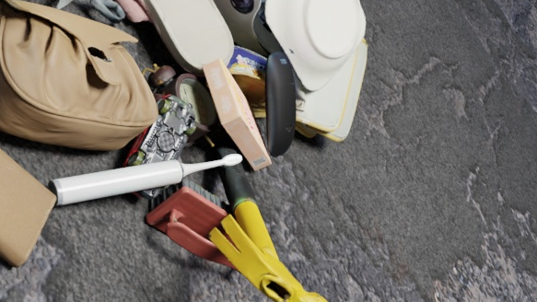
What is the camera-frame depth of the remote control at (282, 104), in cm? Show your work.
Edges: (280, 51), (280, 155)
Physical size across the view ~ 13.3 cm
Apparent size = 155 - 51 = 104 px
Focal length ~ 850 px
Depth = focal length * physical size / apparent size = 850 * 13.3 / 104 = 108.7 cm
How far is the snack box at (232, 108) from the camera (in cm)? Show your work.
Edges: (212, 61), (258, 170)
Physical size across the view ~ 14.6 cm
Apparent size = sqrt((258 - 212)**2 + (170 - 61)**2) = 118 px
Depth = focal length * physical size / apparent size = 850 * 14.6 / 118 = 105.2 cm
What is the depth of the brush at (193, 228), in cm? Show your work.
Edges: (149, 209), (233, 265)
Physical size across the view ~ 11.2 cm
Apparent size = sqrt((233 - 149)**2 + (265 - 209)**2) = 101 px
Depth = focal length * physical size / apparent size = 850 * 11.2 / 101 = 94.3 cm
